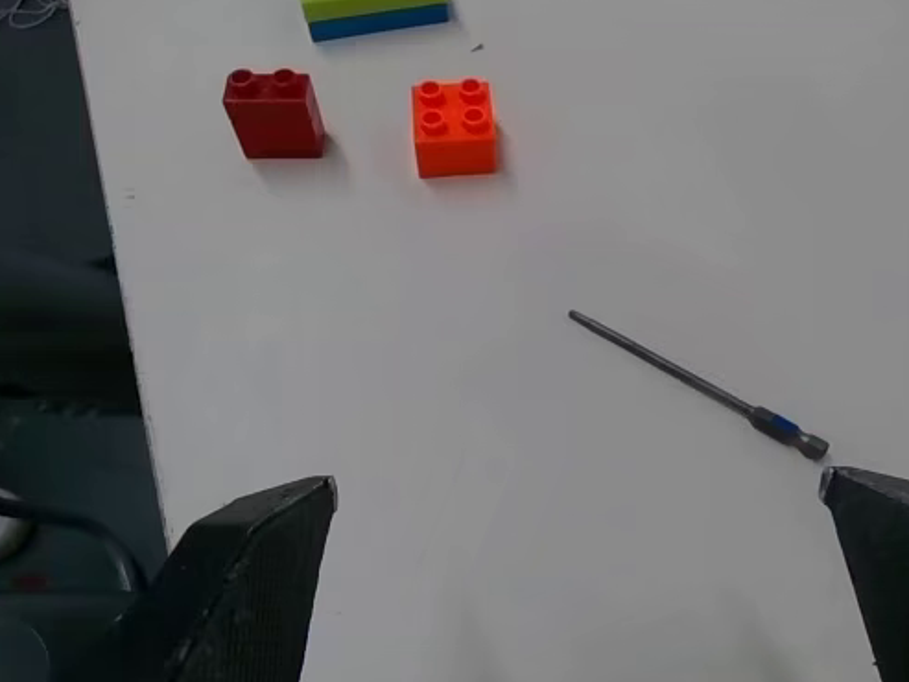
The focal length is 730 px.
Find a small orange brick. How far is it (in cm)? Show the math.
Location: (454, 129)
Edge pixels: (451, 83), (458, 173)
Size in the image = sqrt((458 - 451)**2 + (173 - 83)**2) = 90 px
Physical size ~ 3.6 cm
Depth = focal length * physical size / size in the image = 730 * 3.6 / 90 = 29.2 cm
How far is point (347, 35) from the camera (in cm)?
32.6
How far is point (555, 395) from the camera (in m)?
0.25
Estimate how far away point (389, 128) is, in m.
0.30
